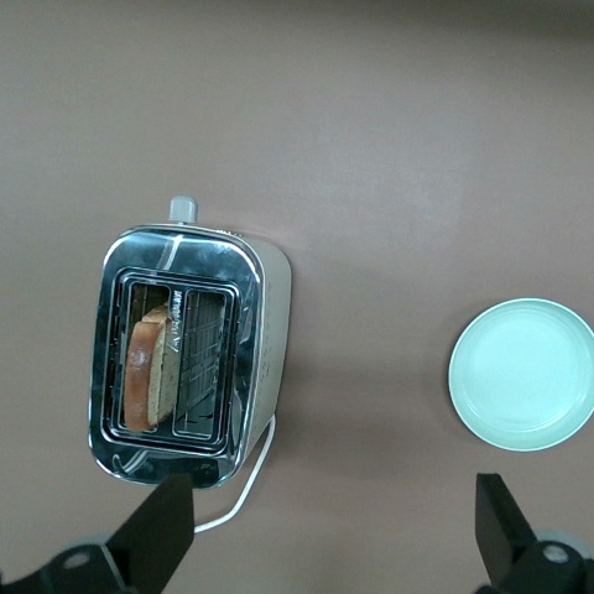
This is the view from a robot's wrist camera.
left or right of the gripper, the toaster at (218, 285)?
Left
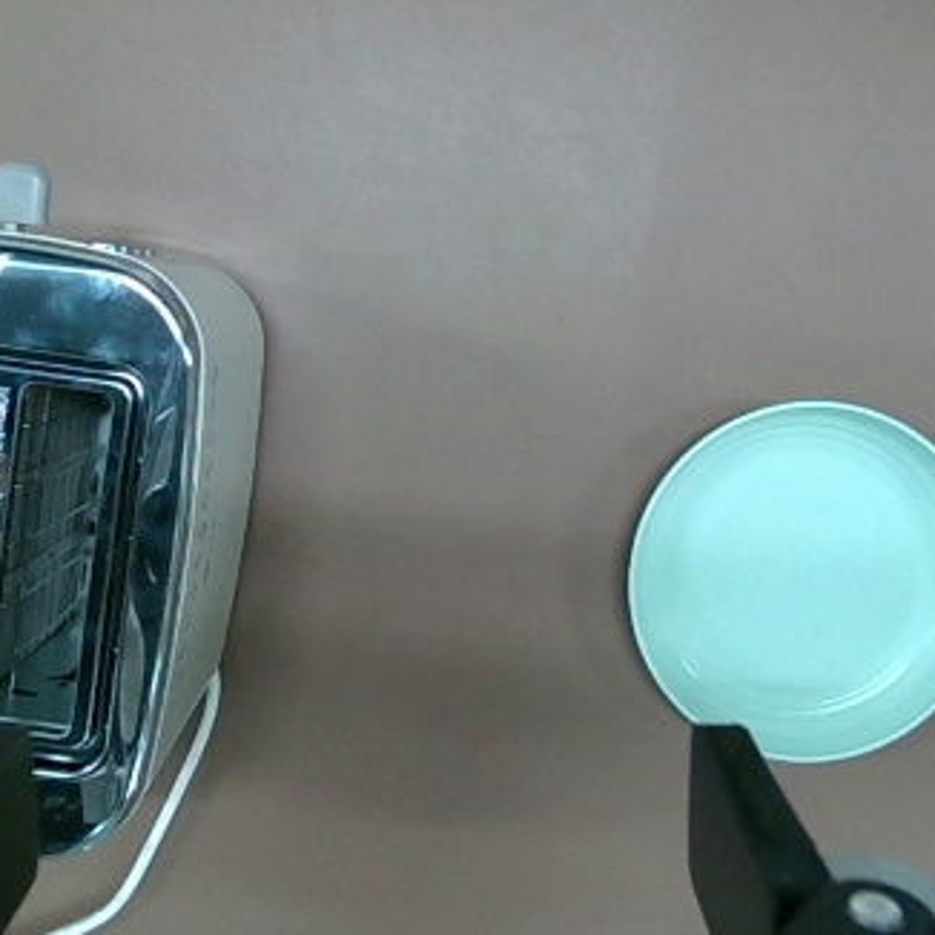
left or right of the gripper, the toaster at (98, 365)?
Left
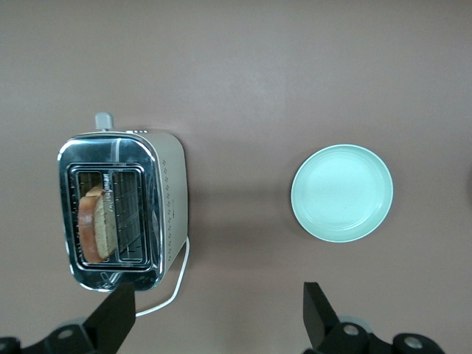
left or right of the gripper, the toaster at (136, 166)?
Left
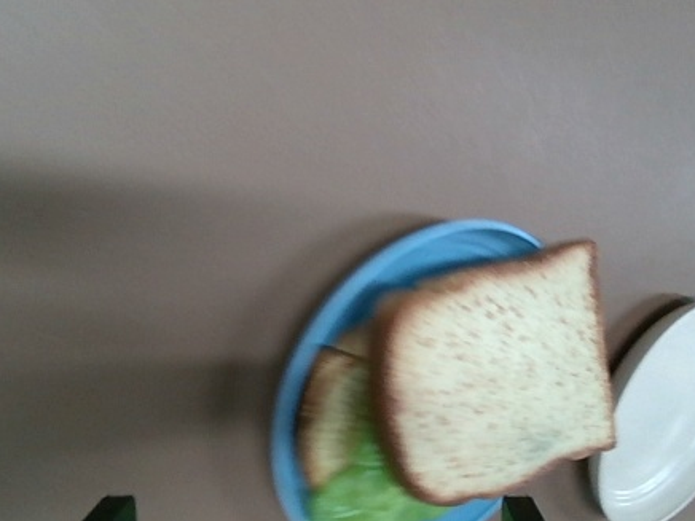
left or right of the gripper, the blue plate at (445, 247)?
Right
